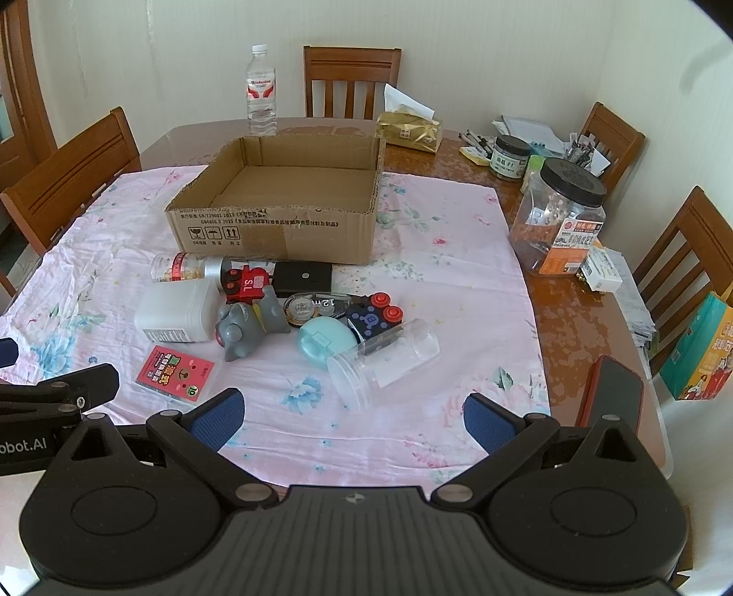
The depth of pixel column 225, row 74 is 115.2 cm.
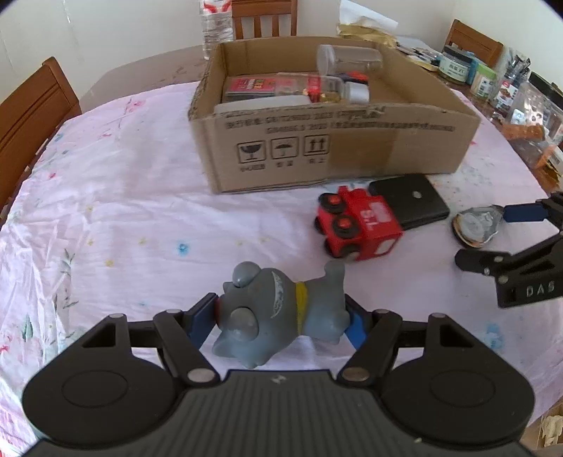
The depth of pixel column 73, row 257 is 17.8 cm.
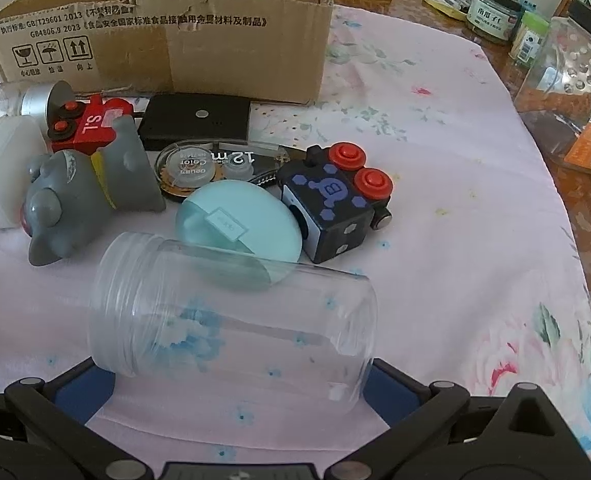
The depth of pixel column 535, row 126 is 29.4 cm.
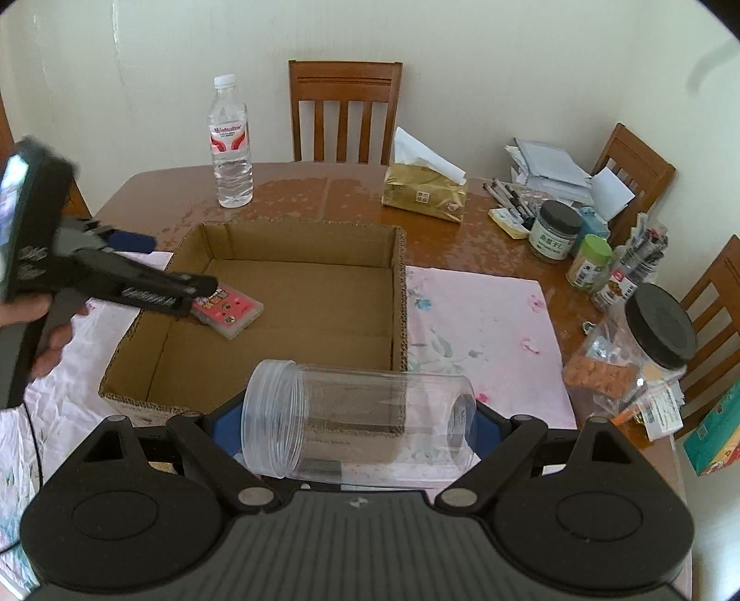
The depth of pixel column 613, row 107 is 92.2 cm.
